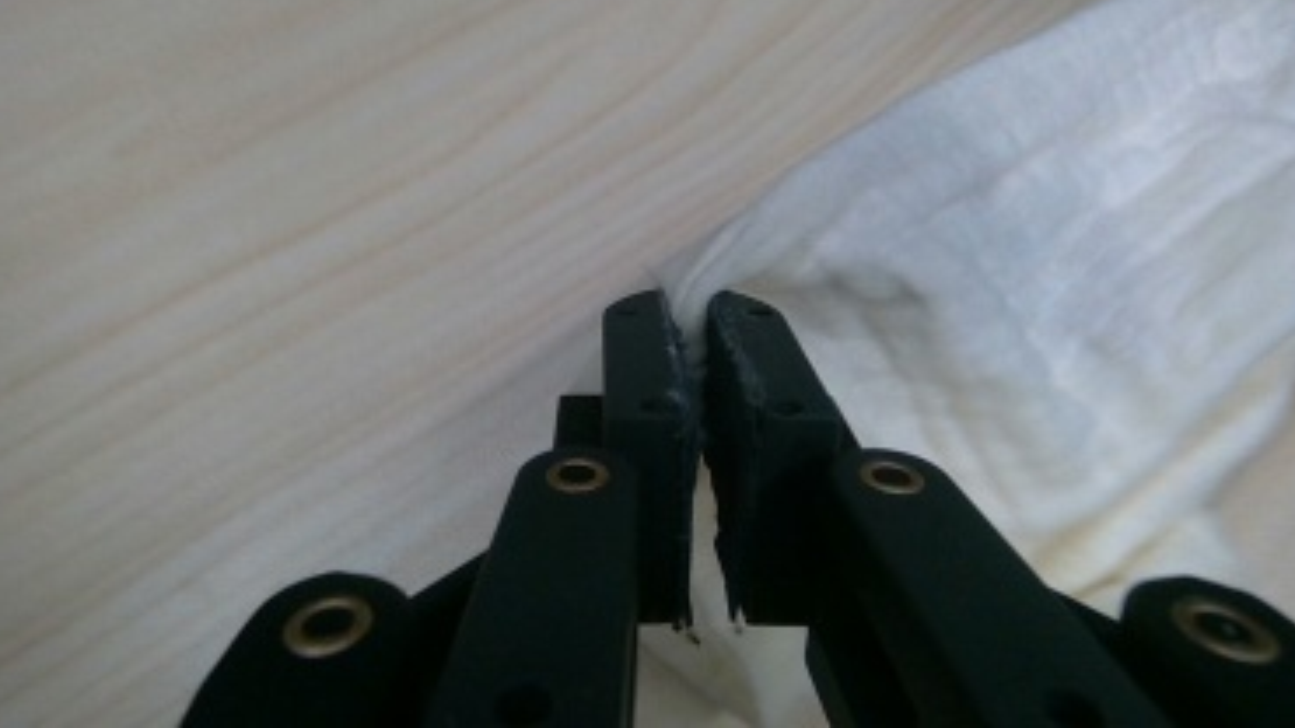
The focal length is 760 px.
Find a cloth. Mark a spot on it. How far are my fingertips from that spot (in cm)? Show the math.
Where the fingertips would meet: pixel (684, 359), depth ≈ 11.4 cm
Cloth: pixel (1048, 264), depth ≈ 16.6 cm
Forward = object depth − fingertip depth = 16.6 − 11.4 = 5.2 cm
Right of the fingertips ≈ 8.5 cm
Down from the fingertips ≈ -1.7 cm
Total distance = √(forward² + right² + down²) = √(5.2² + 8.5² + (-1.7)²) = 10.1 cm
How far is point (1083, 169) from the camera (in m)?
0.179
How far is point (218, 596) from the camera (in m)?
0.138
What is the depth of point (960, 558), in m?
0.062
